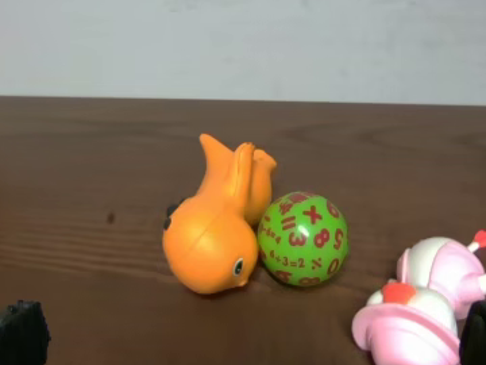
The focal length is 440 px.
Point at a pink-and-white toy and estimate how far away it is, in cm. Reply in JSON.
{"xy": [402, 326], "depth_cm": 24.4}
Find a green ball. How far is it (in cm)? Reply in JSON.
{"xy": [301, 227], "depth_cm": 29.6}
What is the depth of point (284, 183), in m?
0.451
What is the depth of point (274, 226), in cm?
30.5
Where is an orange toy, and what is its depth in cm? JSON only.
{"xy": [208, 238], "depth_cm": 29.5}
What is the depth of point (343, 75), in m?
0.600
